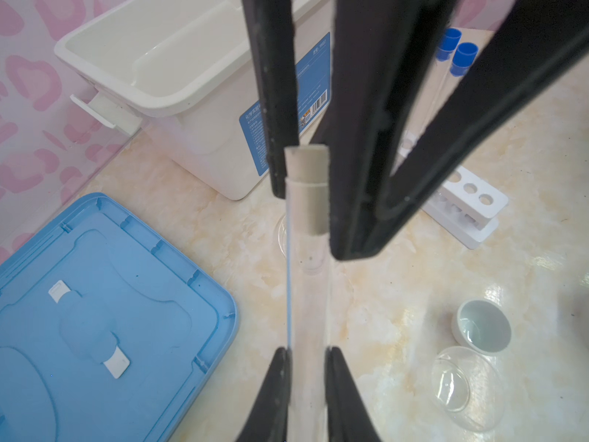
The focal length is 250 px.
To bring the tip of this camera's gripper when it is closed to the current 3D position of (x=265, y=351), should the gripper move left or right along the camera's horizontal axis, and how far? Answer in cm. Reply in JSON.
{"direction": "left", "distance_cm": 3.5}

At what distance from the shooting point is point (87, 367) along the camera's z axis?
0.284 meters

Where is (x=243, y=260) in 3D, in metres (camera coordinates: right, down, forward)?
(-0.065, 0.047, 0.321)

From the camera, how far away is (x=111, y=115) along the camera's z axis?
0.880 feet

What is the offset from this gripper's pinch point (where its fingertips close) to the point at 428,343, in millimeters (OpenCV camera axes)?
(132, 65, 149)

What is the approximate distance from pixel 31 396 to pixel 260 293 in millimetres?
261

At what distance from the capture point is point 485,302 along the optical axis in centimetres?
21.8

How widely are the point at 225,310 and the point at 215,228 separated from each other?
0.110 meters

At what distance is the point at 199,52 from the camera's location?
41.0cm

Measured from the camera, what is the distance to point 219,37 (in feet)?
1.390

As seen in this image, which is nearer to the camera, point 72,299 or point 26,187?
point 72,299

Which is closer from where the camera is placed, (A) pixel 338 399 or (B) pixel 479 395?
(A) pixel 338 399

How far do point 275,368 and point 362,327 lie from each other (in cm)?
20.5

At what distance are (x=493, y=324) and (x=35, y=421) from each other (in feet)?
1.515

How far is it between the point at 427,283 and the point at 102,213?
1.514 feet

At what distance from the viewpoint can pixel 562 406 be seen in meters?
0.204

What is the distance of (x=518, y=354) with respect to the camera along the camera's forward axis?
8.86 inches

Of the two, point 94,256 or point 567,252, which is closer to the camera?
point 567,252

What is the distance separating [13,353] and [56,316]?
5.2cm

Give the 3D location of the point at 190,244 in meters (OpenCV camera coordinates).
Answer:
(-0.141, 0.030, 0.345)

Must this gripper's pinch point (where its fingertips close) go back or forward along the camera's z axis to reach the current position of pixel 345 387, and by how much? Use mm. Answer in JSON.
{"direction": "back", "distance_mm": 24}

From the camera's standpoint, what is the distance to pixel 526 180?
0.307 m

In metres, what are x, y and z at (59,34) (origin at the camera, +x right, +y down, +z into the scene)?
(-0.346, -0.258, 0.381)

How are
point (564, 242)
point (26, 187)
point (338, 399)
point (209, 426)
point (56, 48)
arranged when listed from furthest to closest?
point (26, 187)
point (56, 48)
point (564, 242)
point (209, 426)
point (338, 399)

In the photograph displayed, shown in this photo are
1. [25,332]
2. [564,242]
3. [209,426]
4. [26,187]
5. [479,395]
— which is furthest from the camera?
[26,187]

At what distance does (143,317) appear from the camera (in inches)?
11.84

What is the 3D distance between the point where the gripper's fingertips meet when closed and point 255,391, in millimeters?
195
